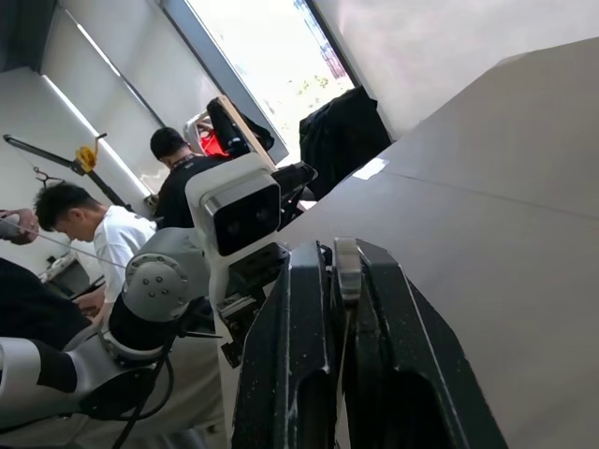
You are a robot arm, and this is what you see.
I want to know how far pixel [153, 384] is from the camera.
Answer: Maybe 0.361 metres.
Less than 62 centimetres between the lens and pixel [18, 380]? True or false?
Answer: True.
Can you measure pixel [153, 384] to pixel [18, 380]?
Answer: I get 0.113 metres.
